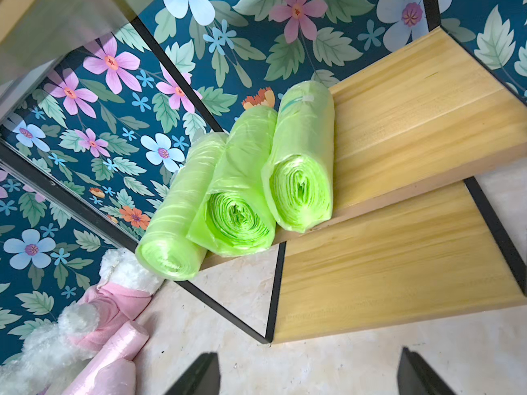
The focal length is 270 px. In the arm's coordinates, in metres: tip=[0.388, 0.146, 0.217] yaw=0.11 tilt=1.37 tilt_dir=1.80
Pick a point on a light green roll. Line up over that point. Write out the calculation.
Light green roll: at (232, 227)
Going straight down, the gripper lands: below the image
Error right in the image ≈ -0.061 m
Error up in the image ≈ 0.104 m
Image right, in the arm's axes = (cos(yaw), sin(yaw)) = (cos(0.11), sin(0.11)) = (0.994, 0.110)
Image up, in the arm's axes = (-sin(yaw), cos(yaw)) = (-0.110, 0.994)
Move = error right * image right + error up * image up = -0.061 * (0.994, 0.110) + 0.104 * (-0.110, 0.994) = (-0.072, 0.097) m
New position = tip + move = (0.388, 0.146) + (-0.072, 0.097) = (0.316, 0.243) m
Length of the move = sqrt((-0.072)^2 + 0.097^2) = 0.121 m
Lined up to begin with (within 0.02 m)? 0.121 >= 0.02, so no
